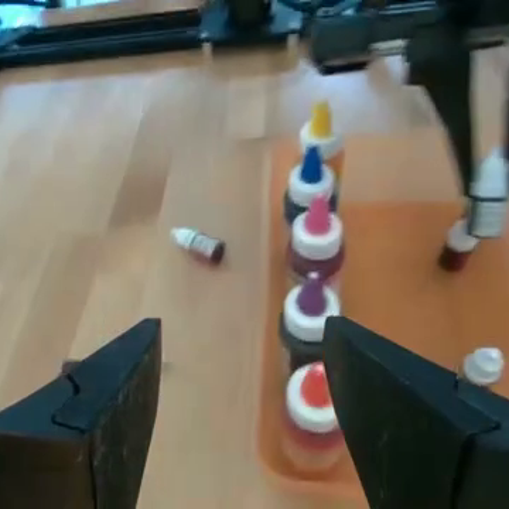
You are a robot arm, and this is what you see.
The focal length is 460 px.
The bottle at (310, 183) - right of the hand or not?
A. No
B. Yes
B
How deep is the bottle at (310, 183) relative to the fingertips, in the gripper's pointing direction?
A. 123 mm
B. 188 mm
B
